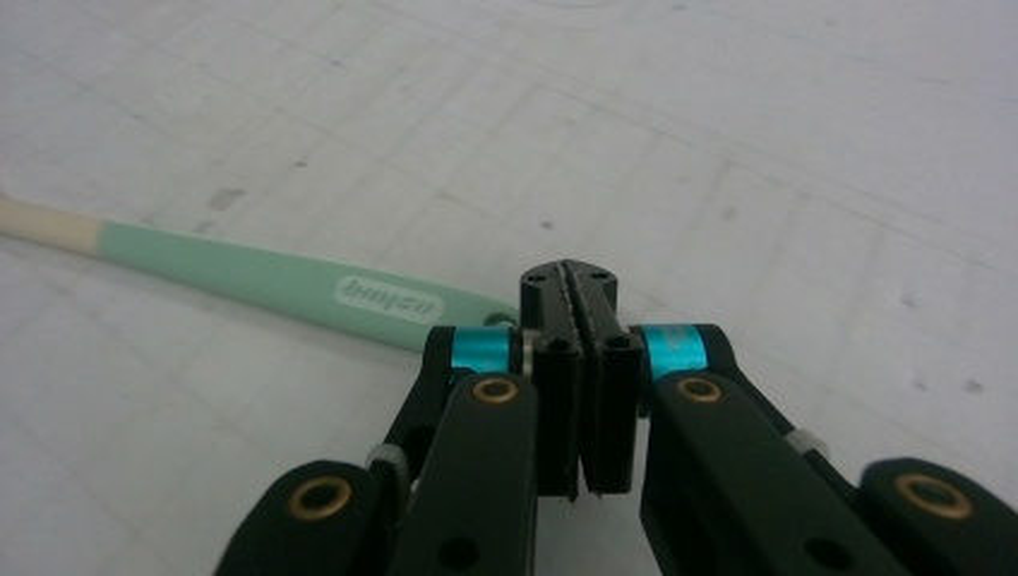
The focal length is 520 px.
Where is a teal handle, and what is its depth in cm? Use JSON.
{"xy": [375, 306], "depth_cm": 10.3}
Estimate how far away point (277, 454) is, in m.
0.103
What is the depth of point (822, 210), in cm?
12.9
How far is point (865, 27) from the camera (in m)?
0.164
